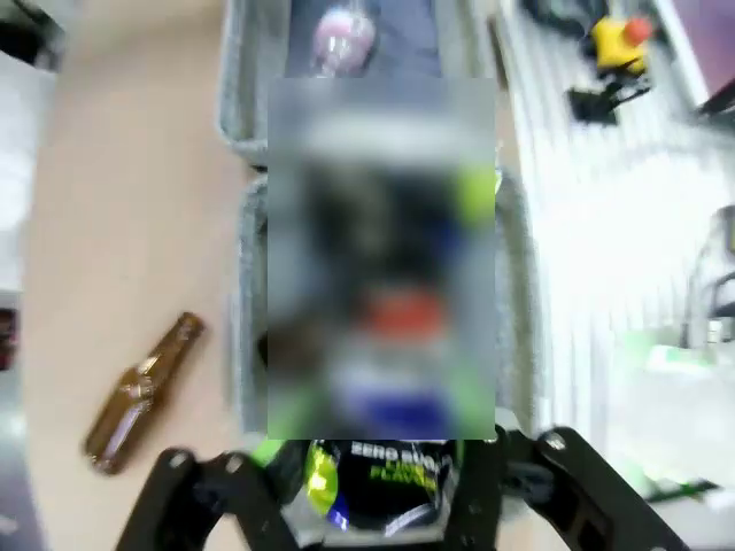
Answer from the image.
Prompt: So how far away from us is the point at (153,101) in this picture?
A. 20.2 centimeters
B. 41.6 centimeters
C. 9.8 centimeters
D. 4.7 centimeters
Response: B

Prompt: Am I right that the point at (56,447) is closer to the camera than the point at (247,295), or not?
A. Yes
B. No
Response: B

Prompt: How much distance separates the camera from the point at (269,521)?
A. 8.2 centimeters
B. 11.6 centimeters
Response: A

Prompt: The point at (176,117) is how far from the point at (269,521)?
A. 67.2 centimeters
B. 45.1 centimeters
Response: B

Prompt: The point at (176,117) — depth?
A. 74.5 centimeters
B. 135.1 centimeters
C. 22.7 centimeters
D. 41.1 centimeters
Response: D

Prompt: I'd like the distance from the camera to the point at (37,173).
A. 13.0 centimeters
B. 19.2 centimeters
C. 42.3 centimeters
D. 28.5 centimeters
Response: C

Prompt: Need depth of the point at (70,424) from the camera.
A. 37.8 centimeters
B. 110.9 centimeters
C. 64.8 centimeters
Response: A

